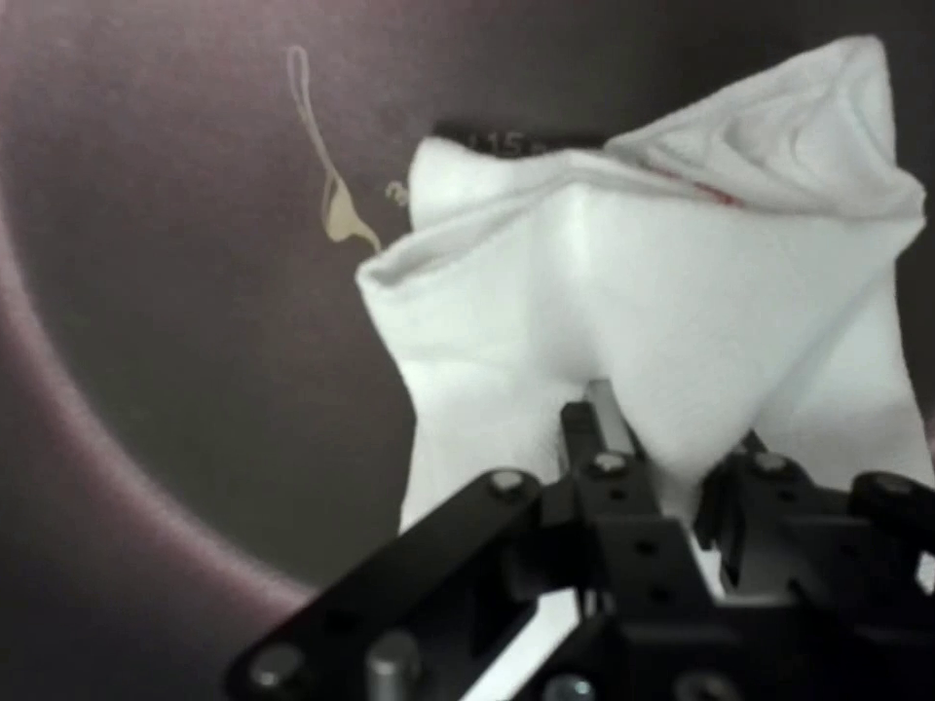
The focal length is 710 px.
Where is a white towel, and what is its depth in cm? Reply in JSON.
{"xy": [664, 264], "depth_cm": 14.7}
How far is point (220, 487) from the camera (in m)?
0.192
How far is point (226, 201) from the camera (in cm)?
16.1
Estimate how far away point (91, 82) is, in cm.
15.1
